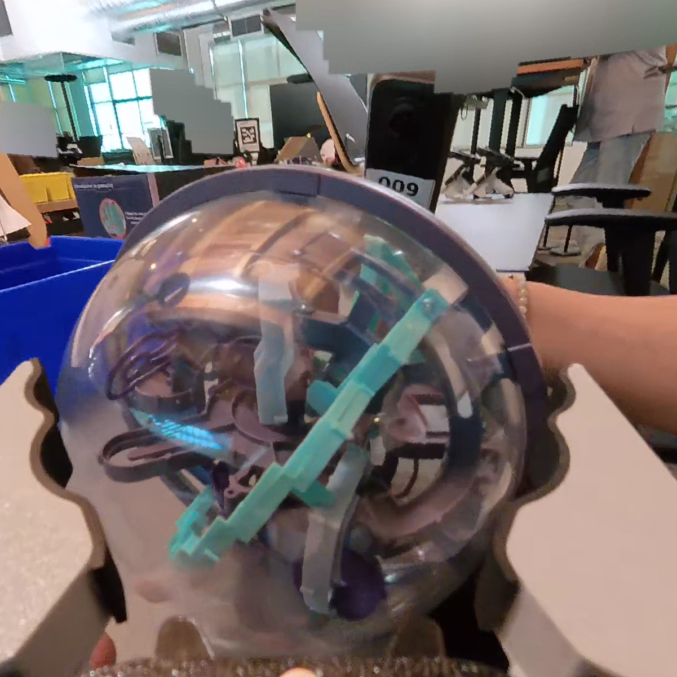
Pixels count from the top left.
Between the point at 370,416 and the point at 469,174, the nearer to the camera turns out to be the point at 370,416.
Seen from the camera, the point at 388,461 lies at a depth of 0.120 meters.
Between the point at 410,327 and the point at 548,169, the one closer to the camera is the point at 410,327.
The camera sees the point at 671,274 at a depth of 1.329 meters.
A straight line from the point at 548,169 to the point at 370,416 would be 3.494 meters long.
